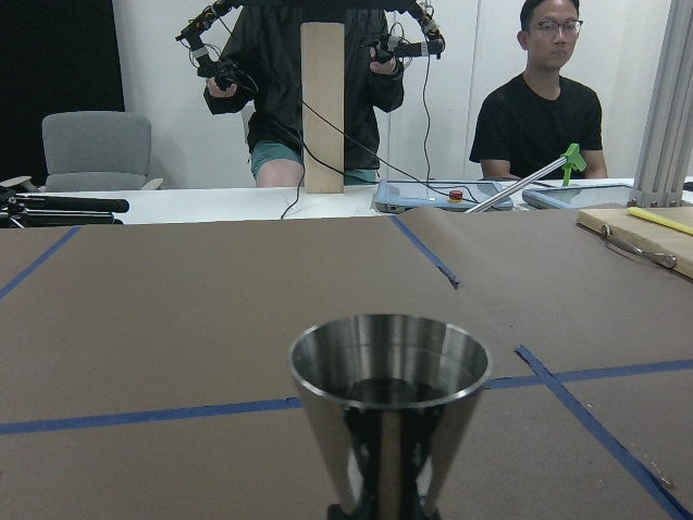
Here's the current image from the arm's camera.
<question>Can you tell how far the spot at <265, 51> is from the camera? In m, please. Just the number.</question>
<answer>1.56</answer>
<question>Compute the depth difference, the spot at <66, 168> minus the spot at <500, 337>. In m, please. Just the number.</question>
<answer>1.72</answer>
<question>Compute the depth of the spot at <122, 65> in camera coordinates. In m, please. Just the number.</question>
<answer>2.22</answer>
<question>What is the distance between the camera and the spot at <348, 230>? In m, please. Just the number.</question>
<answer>0.63</answer>
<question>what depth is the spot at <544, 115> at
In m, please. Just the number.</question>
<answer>1.75</answer>
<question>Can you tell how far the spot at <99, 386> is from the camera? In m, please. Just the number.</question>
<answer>0.32</answer>
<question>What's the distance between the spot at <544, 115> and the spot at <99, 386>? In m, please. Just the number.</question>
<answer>1.76</answer>
